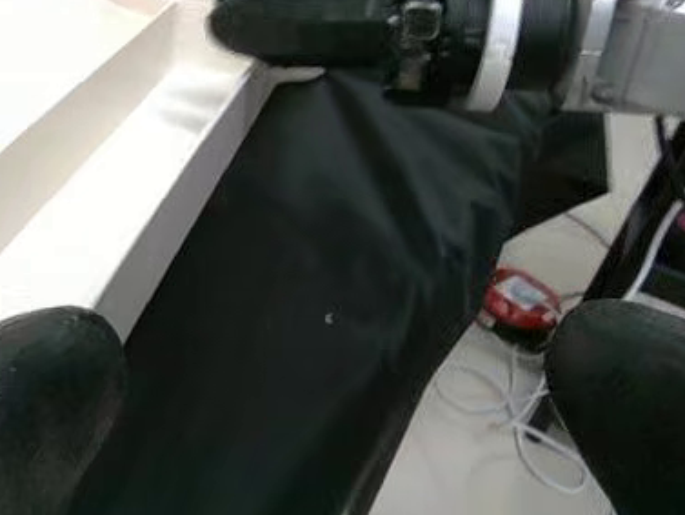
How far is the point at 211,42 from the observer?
314 mm

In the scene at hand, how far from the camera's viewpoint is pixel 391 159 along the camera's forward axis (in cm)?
35.4

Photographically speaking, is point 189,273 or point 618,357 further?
point 189,273

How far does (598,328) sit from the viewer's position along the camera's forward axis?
0.095 m

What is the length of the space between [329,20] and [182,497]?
0.172 metres

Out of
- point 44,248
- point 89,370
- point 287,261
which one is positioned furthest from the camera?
point 287,261

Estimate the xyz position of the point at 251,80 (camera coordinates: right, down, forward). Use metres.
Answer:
(-0.037, -0.071, 0.298)

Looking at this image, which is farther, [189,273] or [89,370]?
[189,273]

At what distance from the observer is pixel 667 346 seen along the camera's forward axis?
0.277 feet

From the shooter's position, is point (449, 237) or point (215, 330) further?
point (449, 237)

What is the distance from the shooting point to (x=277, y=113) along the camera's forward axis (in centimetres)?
36.4

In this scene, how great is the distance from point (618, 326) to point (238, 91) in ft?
0.702

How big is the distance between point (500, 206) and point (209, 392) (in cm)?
19.5

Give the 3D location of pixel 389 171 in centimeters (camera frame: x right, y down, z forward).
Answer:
(2.1, -3.9, 34.4)

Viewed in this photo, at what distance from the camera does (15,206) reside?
203 millimetres

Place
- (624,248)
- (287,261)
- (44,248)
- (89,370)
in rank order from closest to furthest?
(89,370)
(44,248)
(287,261)
(624,248)

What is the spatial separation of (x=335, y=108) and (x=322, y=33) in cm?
10.6

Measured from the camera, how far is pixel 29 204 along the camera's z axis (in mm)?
209

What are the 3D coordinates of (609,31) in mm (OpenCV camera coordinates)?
(94, -80, 275)

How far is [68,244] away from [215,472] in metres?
0.077

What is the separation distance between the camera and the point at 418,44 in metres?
0.266

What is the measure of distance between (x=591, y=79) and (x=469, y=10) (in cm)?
5.3

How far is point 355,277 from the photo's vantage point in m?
0.280
